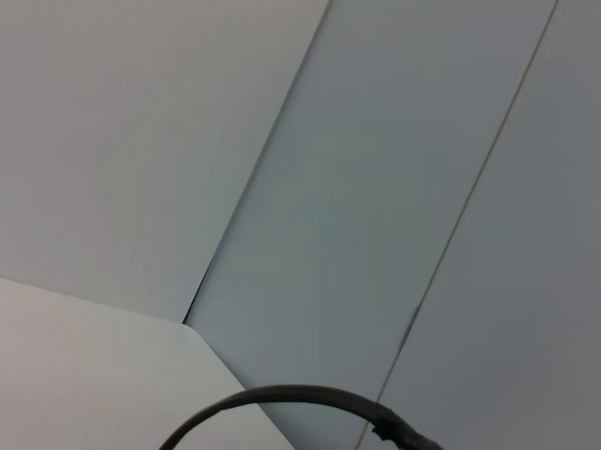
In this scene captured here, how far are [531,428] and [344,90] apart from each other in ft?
1.56

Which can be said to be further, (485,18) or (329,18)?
(329,18)

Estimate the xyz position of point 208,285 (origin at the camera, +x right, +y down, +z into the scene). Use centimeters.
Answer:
(-15.0, 9.1, 87.3)

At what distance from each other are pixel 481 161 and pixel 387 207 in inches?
4.75

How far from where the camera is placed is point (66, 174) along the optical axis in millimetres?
735

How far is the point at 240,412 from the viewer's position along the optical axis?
2.169 feet

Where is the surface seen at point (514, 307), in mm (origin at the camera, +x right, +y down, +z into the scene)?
(182, 72, 504)

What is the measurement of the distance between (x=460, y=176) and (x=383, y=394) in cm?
23.8

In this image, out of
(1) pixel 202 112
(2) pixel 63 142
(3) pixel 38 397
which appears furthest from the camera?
(1) pixel 202 112

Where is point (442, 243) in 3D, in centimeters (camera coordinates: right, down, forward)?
(13.9, 1.7, 58.3)

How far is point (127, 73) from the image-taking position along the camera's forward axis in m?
0.73

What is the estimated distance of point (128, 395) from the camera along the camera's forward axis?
57.6cm

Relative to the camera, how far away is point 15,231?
0.73 m

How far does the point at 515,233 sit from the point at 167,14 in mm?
509

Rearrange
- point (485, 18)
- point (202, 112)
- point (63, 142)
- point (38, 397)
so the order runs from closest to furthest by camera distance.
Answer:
point (38, 397) → point (485, 18) → point (63, 142) → point (202, 112)

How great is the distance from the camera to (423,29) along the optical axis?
0.68 metres

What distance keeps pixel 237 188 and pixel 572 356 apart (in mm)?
535

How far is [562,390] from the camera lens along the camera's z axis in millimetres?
451

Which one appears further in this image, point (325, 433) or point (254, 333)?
point (254, 333)

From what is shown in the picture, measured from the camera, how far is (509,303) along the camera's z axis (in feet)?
1.67

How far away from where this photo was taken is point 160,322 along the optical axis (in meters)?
0.85

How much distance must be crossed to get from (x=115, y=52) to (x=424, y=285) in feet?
1.56
